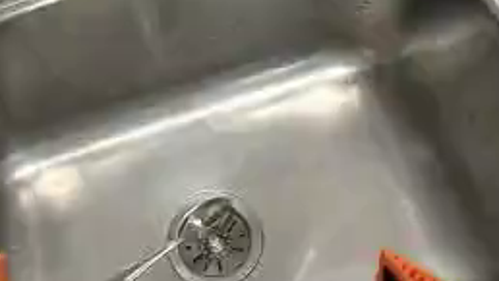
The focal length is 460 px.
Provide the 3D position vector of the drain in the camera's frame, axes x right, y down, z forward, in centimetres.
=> (3.1, 11.2, 53.1)
